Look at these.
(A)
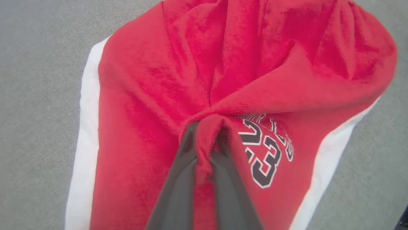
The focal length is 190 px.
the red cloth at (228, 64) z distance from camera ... 6.5 inches
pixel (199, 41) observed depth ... 7.0 inches
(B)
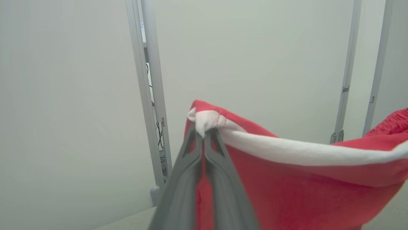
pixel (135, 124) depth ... 24.9 inches
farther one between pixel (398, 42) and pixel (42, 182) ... pixel (398, 42)
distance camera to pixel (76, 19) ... 19.5 inches
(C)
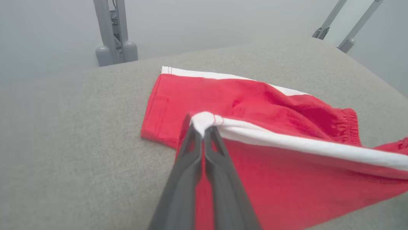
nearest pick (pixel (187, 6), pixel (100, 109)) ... pixel (100, 109)
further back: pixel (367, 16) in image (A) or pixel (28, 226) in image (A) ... pixel (367, 16) in image (A)
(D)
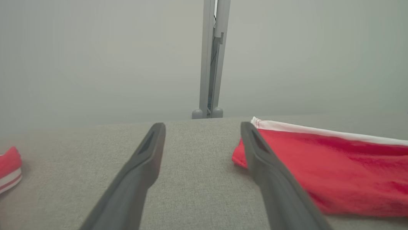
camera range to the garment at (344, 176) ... 9.4 inches
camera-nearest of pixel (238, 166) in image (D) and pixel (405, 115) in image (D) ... pixel (238, 166) in image (D)
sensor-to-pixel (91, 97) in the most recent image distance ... 23.9 inches
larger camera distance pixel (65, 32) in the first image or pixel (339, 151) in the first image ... pixel (65, 32) in the first image
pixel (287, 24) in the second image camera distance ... 30.3 inches
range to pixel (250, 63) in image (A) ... 6.7 inches
